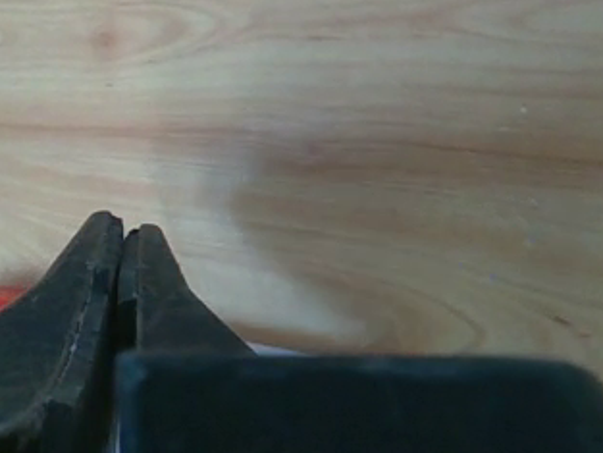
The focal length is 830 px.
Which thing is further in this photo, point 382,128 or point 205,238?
point 205,238

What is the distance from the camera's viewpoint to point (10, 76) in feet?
0.61

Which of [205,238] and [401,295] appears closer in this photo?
[401,295]

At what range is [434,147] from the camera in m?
0.13

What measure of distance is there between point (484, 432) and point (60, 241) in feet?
0.54

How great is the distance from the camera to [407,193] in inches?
5.44

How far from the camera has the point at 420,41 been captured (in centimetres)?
13.2

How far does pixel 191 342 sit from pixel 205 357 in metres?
0.05

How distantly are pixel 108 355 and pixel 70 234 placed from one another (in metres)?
0.10

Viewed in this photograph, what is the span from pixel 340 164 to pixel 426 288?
0.080 ft

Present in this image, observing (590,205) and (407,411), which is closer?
(407,411)

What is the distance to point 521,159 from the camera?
12.8cm

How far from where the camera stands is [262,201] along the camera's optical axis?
0.504 feet

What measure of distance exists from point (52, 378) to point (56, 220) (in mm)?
116

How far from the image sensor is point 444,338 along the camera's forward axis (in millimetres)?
140

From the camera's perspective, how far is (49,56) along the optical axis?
0.582 feet

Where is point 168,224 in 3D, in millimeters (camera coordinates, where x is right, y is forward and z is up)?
(-27, 168, 0)

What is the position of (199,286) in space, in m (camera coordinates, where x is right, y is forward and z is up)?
(-0.021, 0.166, -0.012)

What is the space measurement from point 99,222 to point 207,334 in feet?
0.17

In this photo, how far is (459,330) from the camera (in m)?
0.14

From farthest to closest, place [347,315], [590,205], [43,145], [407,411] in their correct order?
[43,145]
[347,315]
[590,205]
[407,411]

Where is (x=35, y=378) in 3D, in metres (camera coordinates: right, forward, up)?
(-0.025, 0.075, -0.014)

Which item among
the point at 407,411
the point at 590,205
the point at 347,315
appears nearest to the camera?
the point at 407,411
